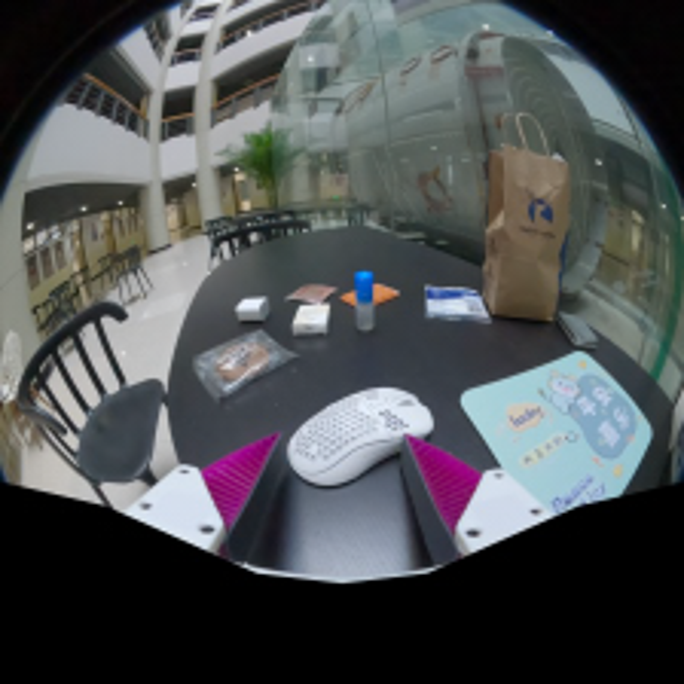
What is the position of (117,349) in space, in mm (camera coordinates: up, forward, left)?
(-89, 1962, 2277)

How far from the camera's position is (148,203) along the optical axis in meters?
4.884

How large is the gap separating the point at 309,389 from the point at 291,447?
85 mm

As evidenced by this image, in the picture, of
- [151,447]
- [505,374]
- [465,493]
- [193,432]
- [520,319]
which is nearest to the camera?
[465,493]

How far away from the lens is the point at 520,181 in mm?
268

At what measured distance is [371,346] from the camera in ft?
1.126

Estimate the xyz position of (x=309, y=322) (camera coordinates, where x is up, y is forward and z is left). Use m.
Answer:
(0.027, 0.376, 0.046)

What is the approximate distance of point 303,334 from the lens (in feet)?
1.242

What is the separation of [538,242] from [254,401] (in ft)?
1.451

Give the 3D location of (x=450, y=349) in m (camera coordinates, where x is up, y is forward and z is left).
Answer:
(-0.011, 0.323, -0.138)

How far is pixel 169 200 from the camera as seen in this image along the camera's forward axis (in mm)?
5561

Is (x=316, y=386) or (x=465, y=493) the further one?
(x=316, y=386)

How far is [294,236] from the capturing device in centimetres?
115.0

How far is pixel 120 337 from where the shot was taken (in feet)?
7.130

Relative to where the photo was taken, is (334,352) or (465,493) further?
(334,352)

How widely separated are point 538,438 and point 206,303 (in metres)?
0.610

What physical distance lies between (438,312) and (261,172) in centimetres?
447.3

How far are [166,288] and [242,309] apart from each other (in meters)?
3.845

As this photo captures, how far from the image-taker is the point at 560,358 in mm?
279

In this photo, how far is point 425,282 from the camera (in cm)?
53.2

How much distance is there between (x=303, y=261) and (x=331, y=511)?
26.76 inches

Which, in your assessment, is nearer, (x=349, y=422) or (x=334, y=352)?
(x=349, y=422)

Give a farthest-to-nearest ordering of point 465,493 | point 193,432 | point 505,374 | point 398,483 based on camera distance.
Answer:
point 505,374 > point 193,432 > point 398,483 > point 465,493
